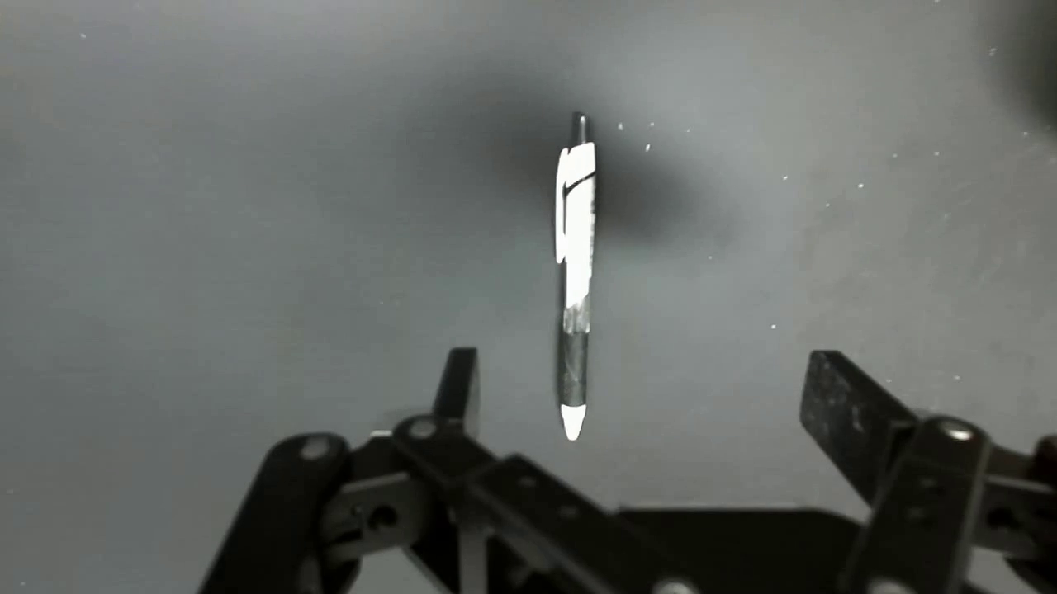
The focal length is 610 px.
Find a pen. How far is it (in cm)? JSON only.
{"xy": [574, 186], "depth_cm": 22.9}
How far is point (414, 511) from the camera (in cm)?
11.5
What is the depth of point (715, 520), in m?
0.094
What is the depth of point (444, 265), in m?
0.248
